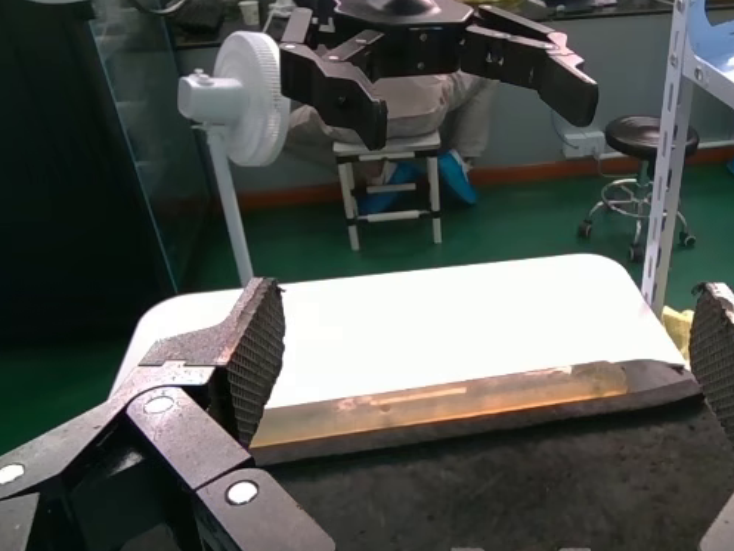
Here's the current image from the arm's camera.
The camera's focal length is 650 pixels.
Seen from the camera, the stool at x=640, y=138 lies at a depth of 2.00 metres.
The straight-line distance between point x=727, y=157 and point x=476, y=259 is 1.44 metres.
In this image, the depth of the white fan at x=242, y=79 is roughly 1.69 metres.
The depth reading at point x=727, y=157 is 2.80 metres.
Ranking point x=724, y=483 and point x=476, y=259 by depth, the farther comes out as point x=476, y=259.
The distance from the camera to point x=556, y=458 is 0.51 metres.
